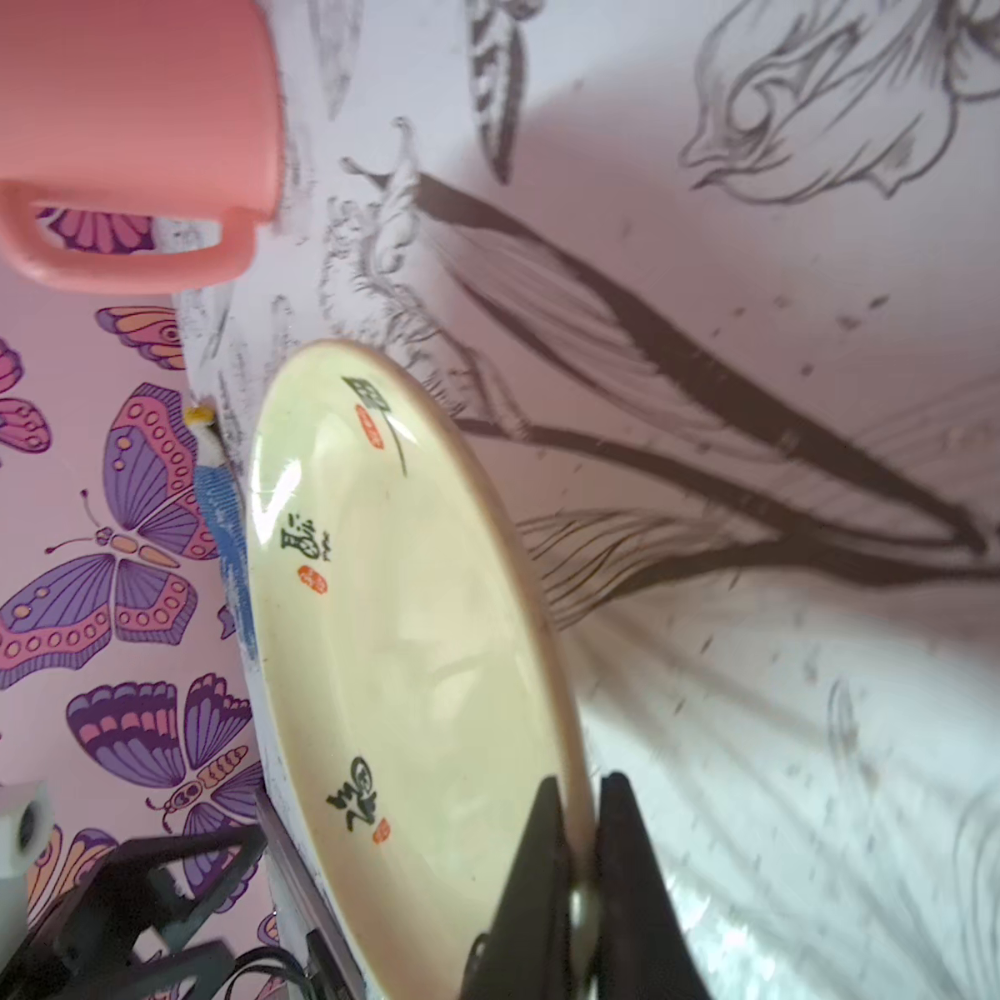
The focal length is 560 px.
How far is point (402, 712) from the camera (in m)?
0.156
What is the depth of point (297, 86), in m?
0.242
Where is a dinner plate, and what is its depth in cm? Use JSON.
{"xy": [420, 699], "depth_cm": 15.0}
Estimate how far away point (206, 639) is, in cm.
65.4
